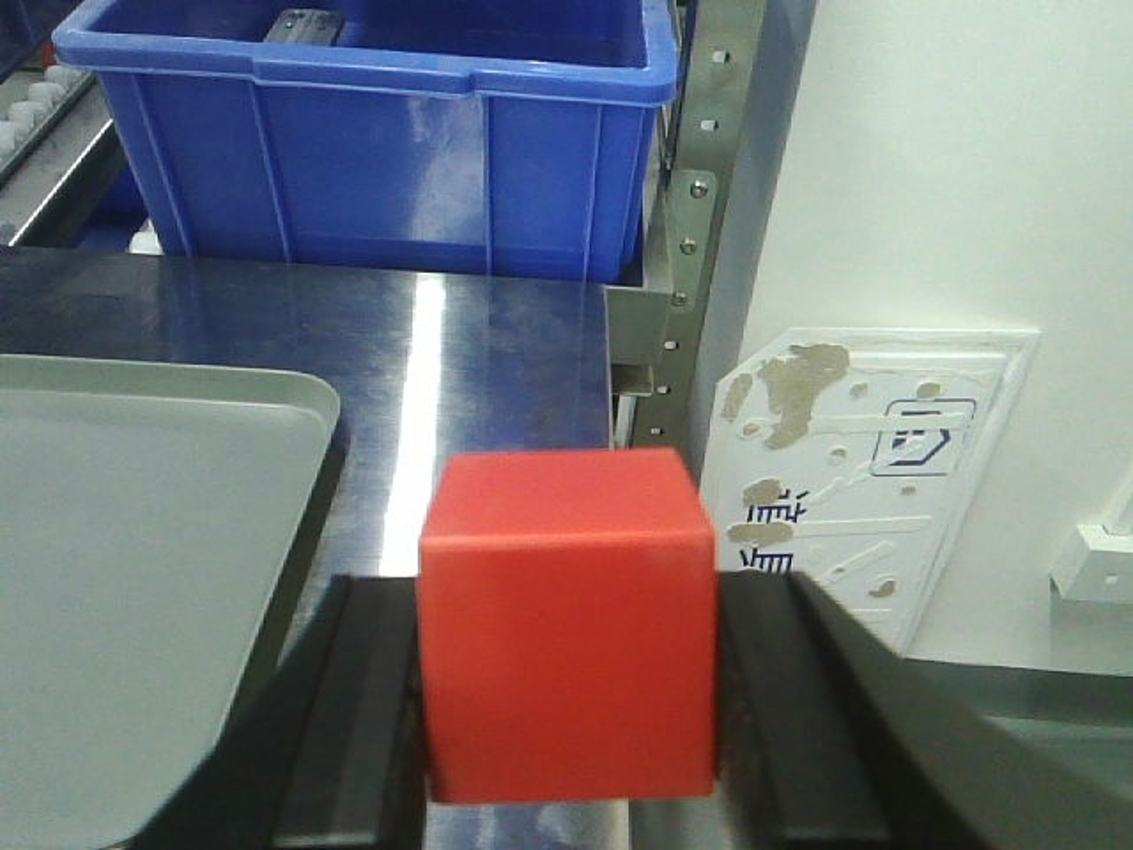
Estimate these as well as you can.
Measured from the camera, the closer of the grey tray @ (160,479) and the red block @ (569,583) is the red block.
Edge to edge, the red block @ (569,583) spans 3.3cm.
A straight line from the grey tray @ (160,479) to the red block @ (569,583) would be 35.2cm long.
